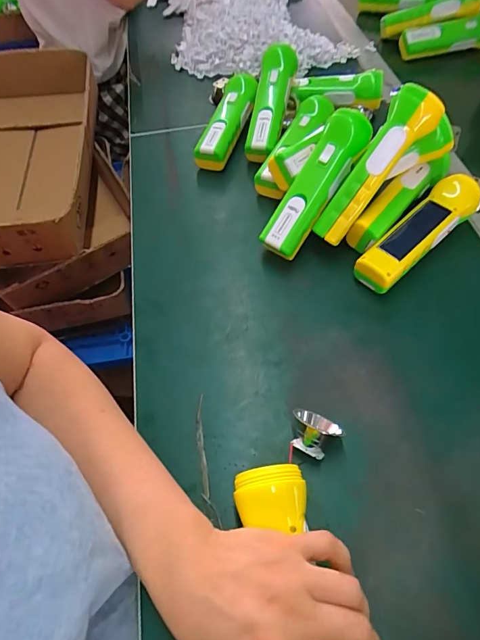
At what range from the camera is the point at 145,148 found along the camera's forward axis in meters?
0.599

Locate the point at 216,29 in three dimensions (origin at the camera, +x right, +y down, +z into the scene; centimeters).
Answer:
(-4.1, -50.4, 70.0)

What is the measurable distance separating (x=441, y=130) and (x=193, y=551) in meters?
0.442

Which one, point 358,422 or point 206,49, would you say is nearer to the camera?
point 358,422

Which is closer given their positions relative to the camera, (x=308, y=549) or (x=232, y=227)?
(x=308, y=549)

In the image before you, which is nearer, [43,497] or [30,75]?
[43,497]

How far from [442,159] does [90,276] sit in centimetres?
47.0

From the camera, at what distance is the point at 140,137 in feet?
1.961

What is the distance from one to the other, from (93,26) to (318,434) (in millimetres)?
857

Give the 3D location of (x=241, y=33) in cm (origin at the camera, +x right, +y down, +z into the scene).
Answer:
(0.3, -47.9, 67.4)

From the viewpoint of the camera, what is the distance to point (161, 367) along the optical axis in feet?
1.256

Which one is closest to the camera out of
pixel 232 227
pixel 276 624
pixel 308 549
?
pixel 276 624

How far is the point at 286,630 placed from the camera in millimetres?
206

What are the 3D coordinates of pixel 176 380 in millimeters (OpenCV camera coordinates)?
(-59, 57, 375)

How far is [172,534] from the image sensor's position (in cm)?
24.3

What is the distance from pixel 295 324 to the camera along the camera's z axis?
0.403 meters

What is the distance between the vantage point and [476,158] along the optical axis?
0.899 meters

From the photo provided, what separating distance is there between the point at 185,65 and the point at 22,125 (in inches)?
11.78

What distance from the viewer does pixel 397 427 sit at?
33.8 centimetres

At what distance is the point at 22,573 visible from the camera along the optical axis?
166mm

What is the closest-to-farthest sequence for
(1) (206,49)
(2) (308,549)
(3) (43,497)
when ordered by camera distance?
(3) (43,497), (2) (308,549), (1) (206,49)

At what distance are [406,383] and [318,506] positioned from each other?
0.134 metres

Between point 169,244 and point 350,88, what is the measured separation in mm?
349
